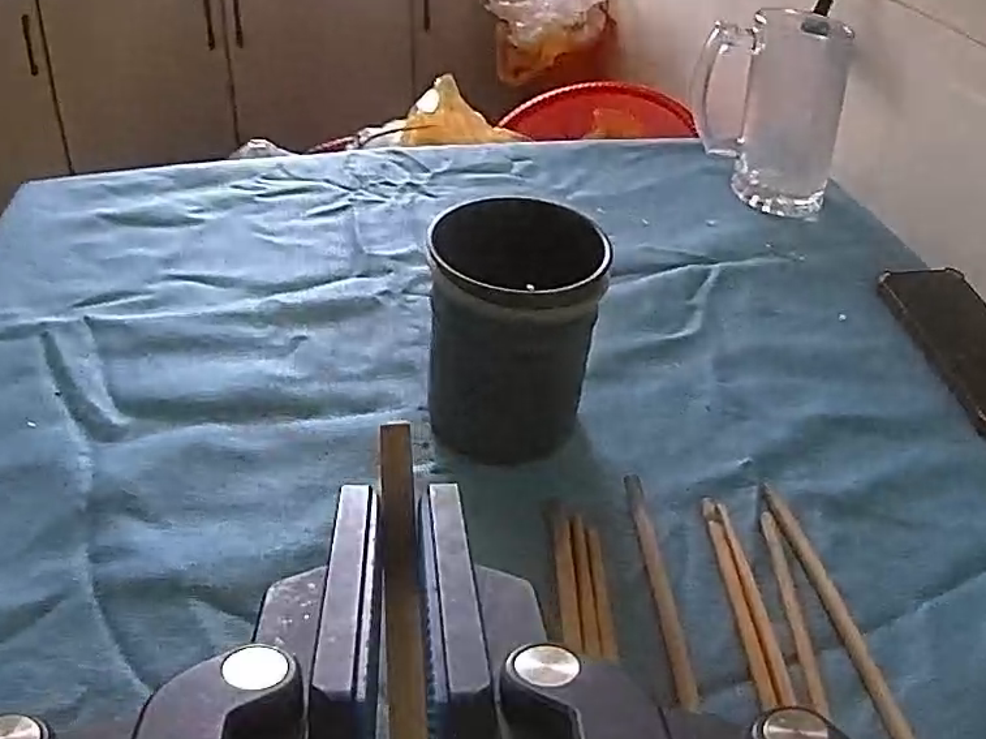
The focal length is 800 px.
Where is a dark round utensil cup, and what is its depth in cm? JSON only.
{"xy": [525, 241], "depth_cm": 38.1}
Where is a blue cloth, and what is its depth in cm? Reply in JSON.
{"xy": [134, 419], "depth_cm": 40.2}
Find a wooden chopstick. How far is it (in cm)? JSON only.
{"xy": [793, 529], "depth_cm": 32.8}
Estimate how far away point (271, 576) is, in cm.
32.0
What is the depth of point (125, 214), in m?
0.587
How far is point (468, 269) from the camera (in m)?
0.375
